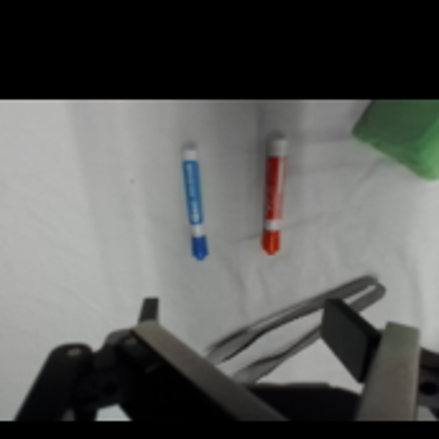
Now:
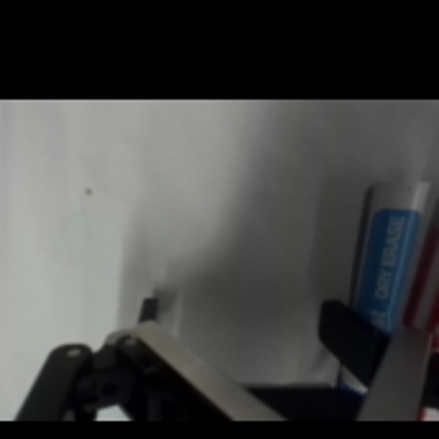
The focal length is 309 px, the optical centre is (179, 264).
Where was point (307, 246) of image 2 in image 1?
[237, 177]
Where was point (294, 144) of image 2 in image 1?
[219, 136]
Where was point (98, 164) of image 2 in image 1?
[137, 167]
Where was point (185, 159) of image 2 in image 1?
[175, 154]
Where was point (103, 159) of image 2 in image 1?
[139, 164]
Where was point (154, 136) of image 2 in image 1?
[159, 148]
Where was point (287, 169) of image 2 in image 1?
[219, 147]
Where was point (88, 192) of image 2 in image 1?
[135, 181]
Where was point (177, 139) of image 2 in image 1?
[170, 146]
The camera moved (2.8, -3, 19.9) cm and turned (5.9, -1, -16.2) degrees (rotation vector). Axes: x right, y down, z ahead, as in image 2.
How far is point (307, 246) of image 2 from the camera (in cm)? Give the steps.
Match in image 1: (237, 177)
Lens distortion: small
Corrected for the turn = (237, 177) rotated by (-5.9, 1, 16.2) degrees = (259, 230)
Disparity in x = 259 − 307 = -48 px
Pixels from centre = 259 − 179 = 80 px
Depth = (focal length × move right − pixels from centre × move ahead) / disparity = (309 × 2.8 − 80 × 19.9) / (-48) = (865.2 − 1592) / (-48) = -726.8 / (-48) = 15.1 cm
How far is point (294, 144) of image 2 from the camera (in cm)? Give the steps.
Match in image 1: (219, 136)
Lens distortion: small
Corrected for the turn = (219, 136) rotated by (-5.9, 1, 16.2) degrees = (252, 187)
Disparity in y = 187 − 144 = 43 px
Pixels from centre = 187 − 264 = -77 px
Depth = (focal length × move down − pixels from centre × move ahead) / disparity = (309 × (-3) − (-77) × 19.9) / 43 = (-927 − (-1532.3)) / 43 = 605.3 / 43 = 14.1 cm
